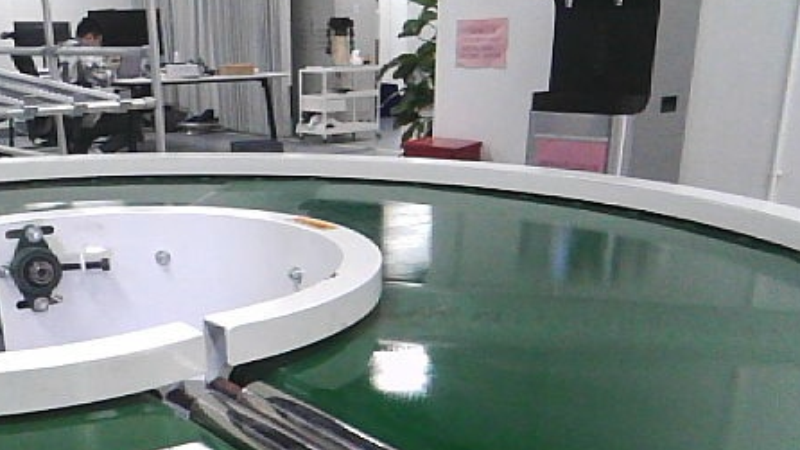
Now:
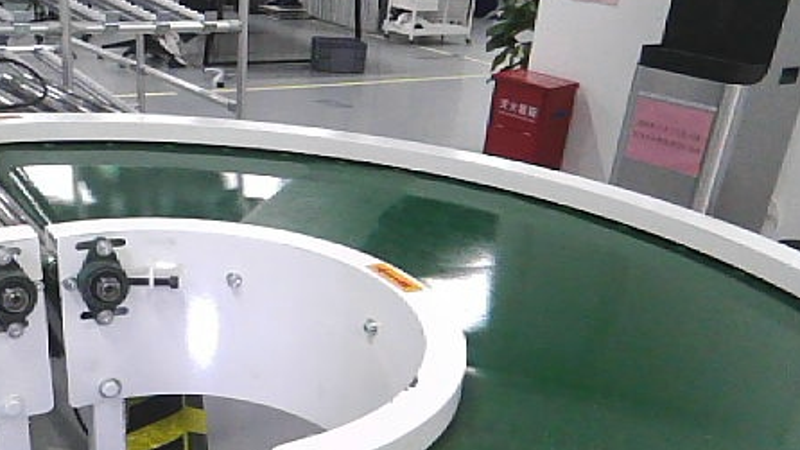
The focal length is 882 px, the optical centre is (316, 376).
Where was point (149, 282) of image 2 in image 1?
[81, 266]
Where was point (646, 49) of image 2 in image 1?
[536, 96]
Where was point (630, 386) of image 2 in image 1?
[539, 281]
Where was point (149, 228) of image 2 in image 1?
[76, 215]
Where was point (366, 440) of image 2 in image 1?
[291, 306]
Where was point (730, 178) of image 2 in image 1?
hidden
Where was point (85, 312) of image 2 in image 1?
[20, 301]
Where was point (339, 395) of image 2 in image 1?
hidden
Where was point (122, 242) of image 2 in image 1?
[51, 230]
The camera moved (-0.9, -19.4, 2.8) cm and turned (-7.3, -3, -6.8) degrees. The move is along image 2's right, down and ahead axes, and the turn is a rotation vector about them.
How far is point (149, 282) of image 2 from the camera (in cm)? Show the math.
Same point in image 1: (81, 266)
Lens distortion: small
Corrected for the turn = (81, 266) rotated by (7.3, 3, 6.8) degrees = (146, 127)
Parallax in y = 127 - 282 = -155 px
Pixels from centre = 127 - 376 = -249 px
Depth = (focal length · move down - pixels from centre · move ahead) / parallax = (882 · (-19.4) - (-249) · 2.8) / (-155) = (-17110.8 - (-697.2)) / (-155) = -16413.6 / (-155) = 105.9 cm
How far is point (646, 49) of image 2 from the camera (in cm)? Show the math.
Same point in image 1: (536, 96)
Lens distortion: small
Corrected for the turn = (536, 96) rotated by (7.3, 3, 6.8) degrees = (639, -6)
Parallax in y = -6 - 49 = -55 px
Pixels from centre = -6 - 376 = -382 px
Depth = (focal length · move down - pixels from centre · move ahead) / parallax = (882 · (-19.4) - (-382) · 2.8) / (-55) = (-17110.8 - (-1069.6)) / (-55) = -16041.2 / (-55) = 291.7 cm
